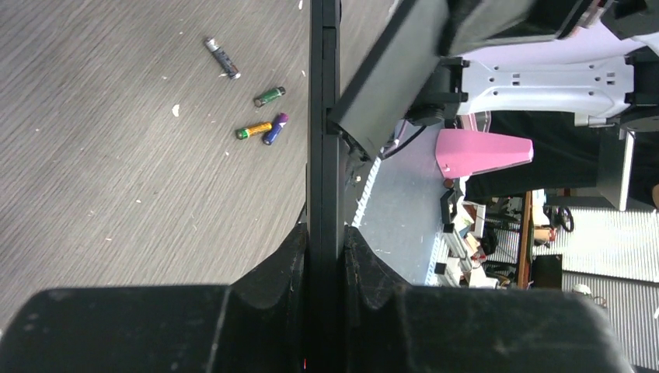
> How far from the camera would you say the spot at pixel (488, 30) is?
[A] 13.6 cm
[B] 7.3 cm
A
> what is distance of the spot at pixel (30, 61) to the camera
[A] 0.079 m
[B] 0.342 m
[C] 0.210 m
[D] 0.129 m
C
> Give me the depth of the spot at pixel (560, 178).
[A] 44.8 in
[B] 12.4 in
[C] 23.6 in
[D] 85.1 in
A
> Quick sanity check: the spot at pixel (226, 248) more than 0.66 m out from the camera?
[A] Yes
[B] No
B
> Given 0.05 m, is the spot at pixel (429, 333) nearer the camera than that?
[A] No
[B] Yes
B
